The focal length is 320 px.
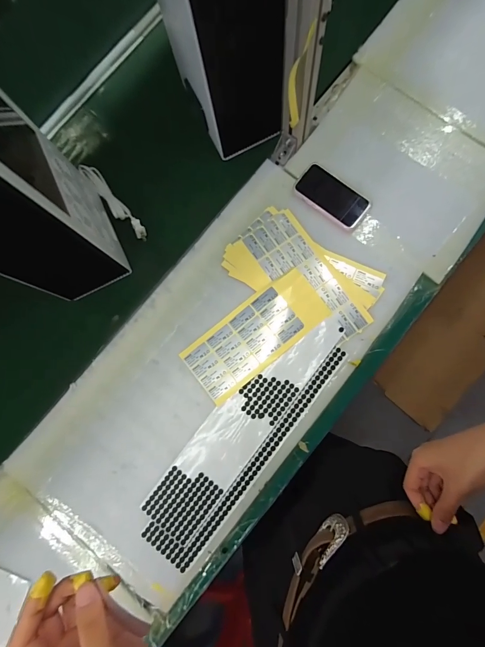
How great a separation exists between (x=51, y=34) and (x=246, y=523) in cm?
130.5

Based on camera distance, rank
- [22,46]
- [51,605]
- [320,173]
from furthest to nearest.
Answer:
[22,46], [320,173], [51,605]

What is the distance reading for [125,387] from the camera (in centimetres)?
61.3

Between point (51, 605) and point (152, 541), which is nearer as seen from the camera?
point (51, 605)

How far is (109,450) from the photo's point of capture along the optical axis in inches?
23.47

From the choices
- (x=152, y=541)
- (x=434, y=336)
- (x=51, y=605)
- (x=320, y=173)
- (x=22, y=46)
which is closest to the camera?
(x=51, y=605)

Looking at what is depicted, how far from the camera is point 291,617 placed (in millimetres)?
339

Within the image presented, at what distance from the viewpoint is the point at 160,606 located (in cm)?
53.6

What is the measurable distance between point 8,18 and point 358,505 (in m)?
1.292

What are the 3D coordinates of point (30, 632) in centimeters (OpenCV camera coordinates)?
(-14.8, 21.7, 21.8)

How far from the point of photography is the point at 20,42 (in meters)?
0.872

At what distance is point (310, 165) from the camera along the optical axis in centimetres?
65.4

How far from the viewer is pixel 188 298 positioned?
63.0 centimetres

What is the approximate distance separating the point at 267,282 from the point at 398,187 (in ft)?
1.070

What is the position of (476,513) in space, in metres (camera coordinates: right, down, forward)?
(0.902, 0.730, 1.152)

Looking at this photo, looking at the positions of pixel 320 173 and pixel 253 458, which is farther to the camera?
pixel 320 173

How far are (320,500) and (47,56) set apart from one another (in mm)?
1265

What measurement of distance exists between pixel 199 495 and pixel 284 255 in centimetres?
47.6

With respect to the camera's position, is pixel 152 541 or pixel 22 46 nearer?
pixel 152 541

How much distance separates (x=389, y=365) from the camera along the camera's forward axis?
4.185 feet

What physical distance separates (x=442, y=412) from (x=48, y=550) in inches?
51.63

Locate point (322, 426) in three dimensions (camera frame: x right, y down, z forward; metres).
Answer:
(0.153, 0.195, 0.586)

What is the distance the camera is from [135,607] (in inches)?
21.14
